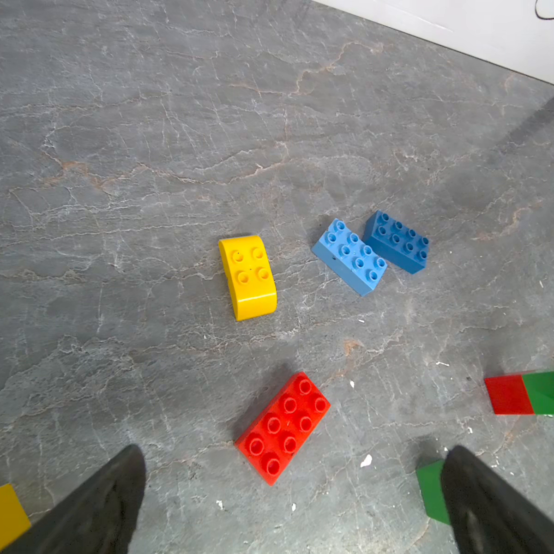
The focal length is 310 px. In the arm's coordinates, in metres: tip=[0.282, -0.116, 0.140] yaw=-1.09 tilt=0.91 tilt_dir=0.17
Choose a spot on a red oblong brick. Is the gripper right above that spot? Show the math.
Red oblong brick: pixel (283, 427)
Going straight down, the gripper lands at: (226, 434)
Offset right in the image ~ 0.034 m
Offset up in the image ~ 0.003 m
Image right, in the arm's axes = (cos(yaw), sin(yaw)) = (cos(-1.09), sin(-1.09)) = (0.462, -0.887)
Image up, in the arm's axes = (-sin(yaw), cos(yaw)) = (0.887, 0.462)
Move = offset right * image right + offset up * image up = 0.034 * (0.462, -0.887) + 0.003 * (0.887, 0.462) = (0.018, -0.029) m
Goal = tip + move = (0.282, -0.116) + (0.018, -0.029) = (0.300, -0.145) m
Distance to move = sqrt(0.018**2 + (-0.029)**2) = 0.034 m
Lined up (within 0.02 m)? 0.034 >= 0.02, so no
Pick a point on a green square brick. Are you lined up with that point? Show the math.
Green square brick: pixel (429, 490)
Going straight down, the gripper lands at: (226, 434)
Offset right in the image ~ 0.157 m
Offset up in the image ~ -0.040 m
Image right, in the arm's axes = (cos(yaw), sin(yaw)) = (cos(-1.09), sin(-1.09)) = (0.462, -0.887)
Image up, in the arm's axes = (-sin(yaw), cos(yaw)) = (0.887, 0.462)
Move = offset right * image right + offset up * image up = 0.157 * (0.462, -0.887) + (-0.040) * (0.887, 0.462) = (0.037, -0.158) m
Goal = tip + move = (0.282, -0.116) + (0.037, -0.158) = (0.319, -0.274) m
Distance to move = sqrt(0.037**2 + (-0.158)**2) = 0.162 m
Lined up (within 0.02 m)? 0.162 >= 0.02, so no
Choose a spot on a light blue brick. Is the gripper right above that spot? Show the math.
Light blue brick: pixel (350, 256)
Going straight down, the gripper lands at: (226, 434)
Offset right in the image ~ 0.096 m
Offset up in the image ~ 0.133 m
Image right, in the arm's axes = (cos(yaw), sin(yaw)) = (cos(-1.09), sin(-1.09)) = (0.462, -0.887)
Image up, in the arm's axes = (-sin(yaw), cos(yaw)) = (0.887, 0.462)
Move = offset right * image right + offset up * image up = 0.096 * (0.462, -0.887) + 0.133 * (0.887, 0.462) = (0.162, -0.024) m
Goal = tip + move = (0.282, -0.116) + (0.162, -0.024) = (0.444, -0.140) m
Distance to move = sqrt(0.162**2 + (-0.024)**2) = 0.164 m
Lined up (within 0.02 m)? 0.164 >= 0.02, so no
